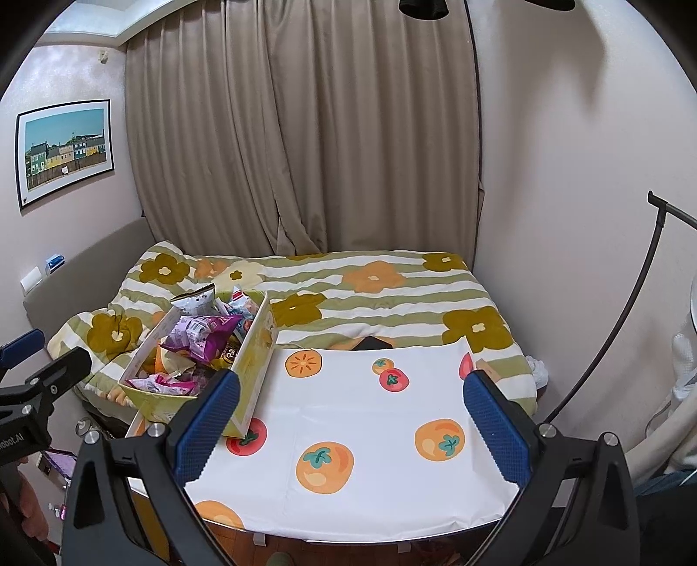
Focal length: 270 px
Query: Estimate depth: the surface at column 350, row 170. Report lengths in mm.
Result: Approximately 1357 mm
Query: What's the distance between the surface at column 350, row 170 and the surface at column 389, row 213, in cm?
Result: Approximately 35.5 cm
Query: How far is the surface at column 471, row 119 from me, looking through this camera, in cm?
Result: Approximately 118.6 cm
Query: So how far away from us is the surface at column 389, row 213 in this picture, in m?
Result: Approximately 1.528 m
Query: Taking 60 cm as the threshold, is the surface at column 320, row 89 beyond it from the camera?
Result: Yes
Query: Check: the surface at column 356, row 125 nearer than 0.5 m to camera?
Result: No
